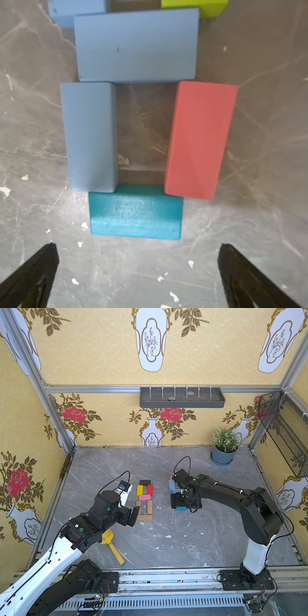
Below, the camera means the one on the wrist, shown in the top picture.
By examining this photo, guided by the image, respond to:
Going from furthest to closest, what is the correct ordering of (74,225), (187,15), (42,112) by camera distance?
(74,225) > (42,112) > (187,15)

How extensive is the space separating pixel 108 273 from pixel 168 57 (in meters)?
0.15

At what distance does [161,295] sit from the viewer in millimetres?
144

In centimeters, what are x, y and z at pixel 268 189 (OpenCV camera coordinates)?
(7.3, 2.2, 12.3)

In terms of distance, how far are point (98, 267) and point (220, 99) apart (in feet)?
0.47

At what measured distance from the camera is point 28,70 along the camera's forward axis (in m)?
0.10

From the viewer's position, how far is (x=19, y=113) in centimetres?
10.6

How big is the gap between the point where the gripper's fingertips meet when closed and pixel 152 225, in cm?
2.1

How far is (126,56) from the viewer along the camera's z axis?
0.288ft

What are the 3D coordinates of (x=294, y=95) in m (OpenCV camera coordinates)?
(0.078, -0.031, 0.109)

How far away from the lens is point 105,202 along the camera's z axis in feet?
0.35

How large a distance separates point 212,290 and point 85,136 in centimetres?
14.6

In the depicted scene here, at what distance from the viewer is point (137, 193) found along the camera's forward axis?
0.11 metres

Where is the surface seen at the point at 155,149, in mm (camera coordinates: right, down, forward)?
(0, -3, 115)

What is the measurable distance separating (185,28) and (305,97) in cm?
7.8

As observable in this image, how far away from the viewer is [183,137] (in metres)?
0.10

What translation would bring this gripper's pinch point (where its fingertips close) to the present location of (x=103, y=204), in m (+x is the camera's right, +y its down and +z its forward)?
(-0.021, -0.021, 0.013)

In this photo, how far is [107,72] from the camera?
89 millimetres

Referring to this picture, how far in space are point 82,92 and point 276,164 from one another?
124 mm

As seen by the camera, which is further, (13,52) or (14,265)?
(14,265)

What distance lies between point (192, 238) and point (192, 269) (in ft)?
0.09

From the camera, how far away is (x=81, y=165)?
0.332 feet

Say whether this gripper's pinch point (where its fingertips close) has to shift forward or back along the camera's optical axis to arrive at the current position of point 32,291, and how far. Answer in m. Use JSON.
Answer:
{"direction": "back", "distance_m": 0.020}

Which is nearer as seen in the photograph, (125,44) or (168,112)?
(125,44)

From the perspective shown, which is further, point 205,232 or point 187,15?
point 205,232

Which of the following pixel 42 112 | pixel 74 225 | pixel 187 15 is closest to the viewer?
pixel 187 15

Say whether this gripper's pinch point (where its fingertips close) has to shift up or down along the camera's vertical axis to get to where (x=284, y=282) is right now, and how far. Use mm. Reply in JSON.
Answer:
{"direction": "down", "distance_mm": 39}
